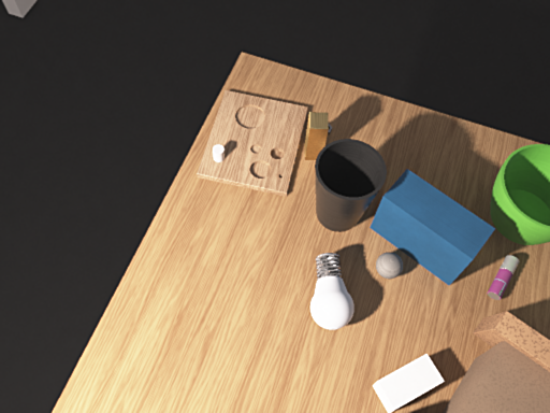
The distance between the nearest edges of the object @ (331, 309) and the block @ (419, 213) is 2.3 inches.
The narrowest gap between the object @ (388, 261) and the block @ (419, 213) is 0.6 inches.
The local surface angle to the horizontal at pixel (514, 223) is 81 degrees.
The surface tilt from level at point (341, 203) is 84 degrees.
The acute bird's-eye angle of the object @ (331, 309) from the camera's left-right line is 88 degrees.
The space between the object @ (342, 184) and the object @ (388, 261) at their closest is 1.7 inches.
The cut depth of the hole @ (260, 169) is 0.2 inches.
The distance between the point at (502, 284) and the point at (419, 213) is 4.8 inches.
